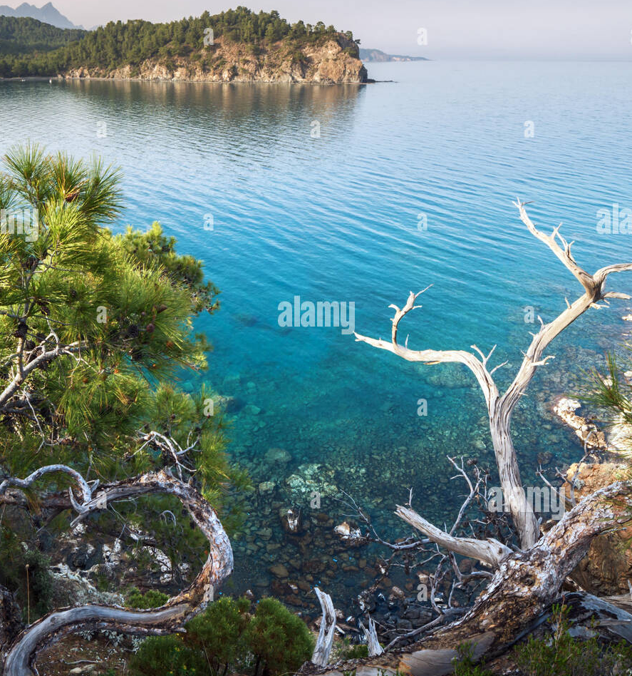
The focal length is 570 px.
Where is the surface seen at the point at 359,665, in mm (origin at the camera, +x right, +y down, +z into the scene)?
(367, 2755, 4745)

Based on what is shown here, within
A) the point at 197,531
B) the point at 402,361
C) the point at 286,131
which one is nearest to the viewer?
the point at 197,531

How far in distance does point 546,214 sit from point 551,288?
10125 millimetres

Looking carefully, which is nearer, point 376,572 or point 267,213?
point 376,572

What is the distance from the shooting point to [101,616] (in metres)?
5.12

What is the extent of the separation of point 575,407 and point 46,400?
1837cm

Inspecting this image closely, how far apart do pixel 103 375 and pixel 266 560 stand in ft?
33.3

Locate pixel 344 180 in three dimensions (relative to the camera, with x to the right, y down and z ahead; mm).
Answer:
(2541, -13942, 50896)

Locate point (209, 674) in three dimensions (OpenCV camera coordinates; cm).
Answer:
(-127, 402, 674)

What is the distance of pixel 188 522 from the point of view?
1019 centimetres

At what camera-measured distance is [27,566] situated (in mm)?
6858

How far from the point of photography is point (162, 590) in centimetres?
1264

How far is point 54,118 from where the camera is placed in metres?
76.2

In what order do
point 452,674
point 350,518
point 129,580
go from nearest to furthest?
point 452,674
point 129,580
point 350,518

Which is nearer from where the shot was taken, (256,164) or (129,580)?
(129,580)

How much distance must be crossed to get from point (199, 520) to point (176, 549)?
177 inches

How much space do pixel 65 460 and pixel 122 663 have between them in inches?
155

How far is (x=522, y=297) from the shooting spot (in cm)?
2980

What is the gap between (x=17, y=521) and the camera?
955 centimetres

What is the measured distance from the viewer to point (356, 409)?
21093 millimetres

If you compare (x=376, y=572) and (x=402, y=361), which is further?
(x=402, y=361)

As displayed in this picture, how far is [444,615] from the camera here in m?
6.20

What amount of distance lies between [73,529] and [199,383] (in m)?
15.6
